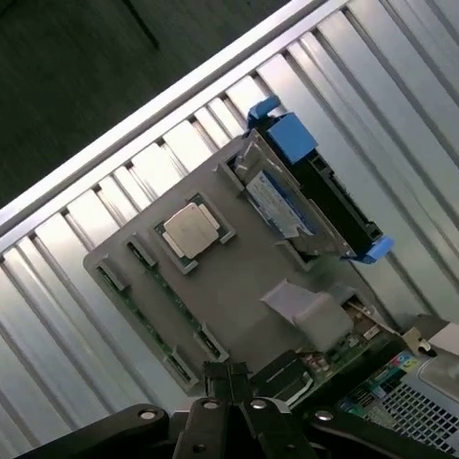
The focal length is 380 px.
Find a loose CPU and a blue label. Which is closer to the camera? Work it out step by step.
Loose CPU: at (190, 230), depth ≈ 35.8 cm
Blue label: at (290, 202), depth ≈ 26.1 cm
Comparison: 26.1 < 35.8
Answer: blue label
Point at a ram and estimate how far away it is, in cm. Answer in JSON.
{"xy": [141, 316], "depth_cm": 35.7}
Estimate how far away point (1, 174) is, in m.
1.21
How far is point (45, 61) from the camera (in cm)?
124.1
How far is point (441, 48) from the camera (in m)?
0.40
